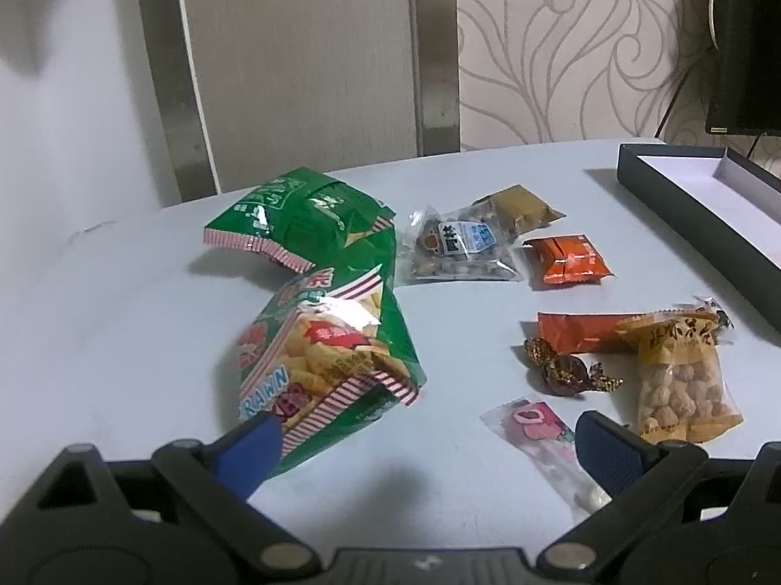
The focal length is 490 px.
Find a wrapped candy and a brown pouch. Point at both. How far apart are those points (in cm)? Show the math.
Wrapped candy: pixel (566, 371), depth ≈ 26.7 cm
Brown pouch: pixel (517, 205), depth ≈ 40.5 cm
Difference in the image plane ≈ 12.1 cm
Depth difference = 40.5 − 26.7 = 13.8 cm
Distance = √(difference in the image plane² + depth difference²) = √(12.1² + 13.8²) = 18.4 cm
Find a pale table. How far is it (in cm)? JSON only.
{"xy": [96, 302], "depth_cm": 36.1}
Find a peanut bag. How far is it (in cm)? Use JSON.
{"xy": [680, 381], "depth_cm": 24.0}
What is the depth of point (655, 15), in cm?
64.6
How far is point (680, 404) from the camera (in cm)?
23.5
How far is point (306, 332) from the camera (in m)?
0.208
